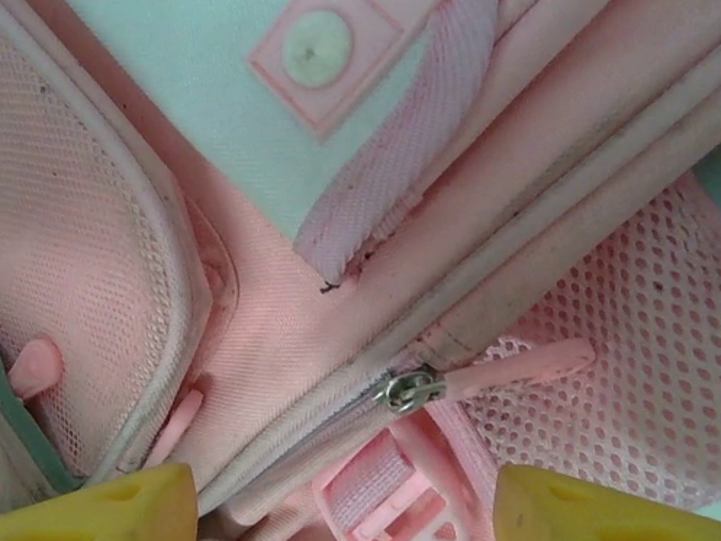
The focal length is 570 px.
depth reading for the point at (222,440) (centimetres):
13.9
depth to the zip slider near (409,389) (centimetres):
11.3
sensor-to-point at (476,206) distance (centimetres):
9.9
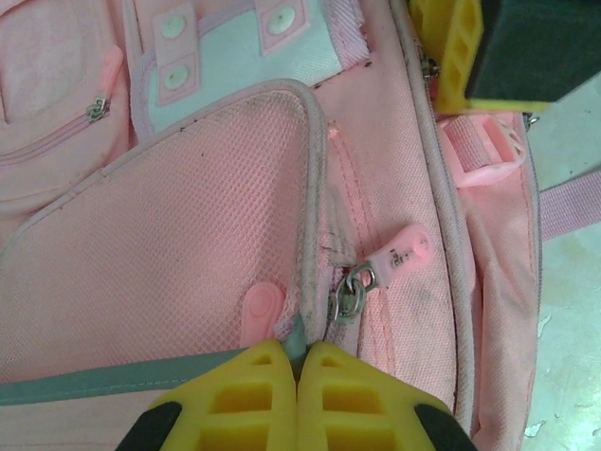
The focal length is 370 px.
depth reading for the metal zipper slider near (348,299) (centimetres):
10.9
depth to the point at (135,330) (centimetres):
13.7
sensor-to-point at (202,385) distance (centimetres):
7.0
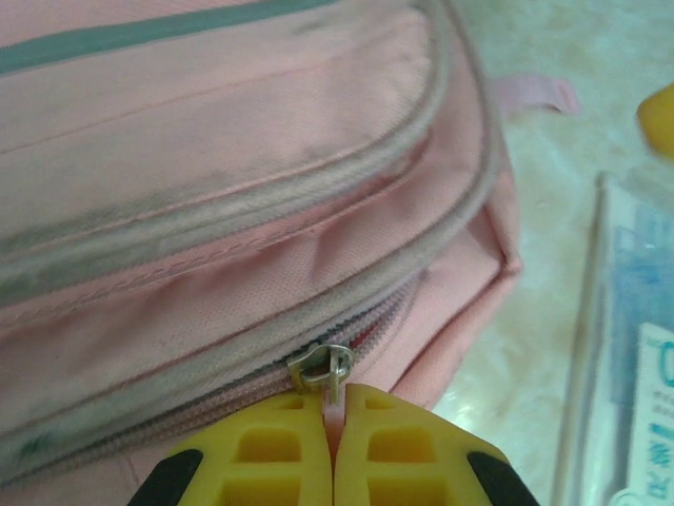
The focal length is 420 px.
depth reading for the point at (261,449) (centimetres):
7.3
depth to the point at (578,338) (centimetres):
22.4
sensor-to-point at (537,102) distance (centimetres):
26.6
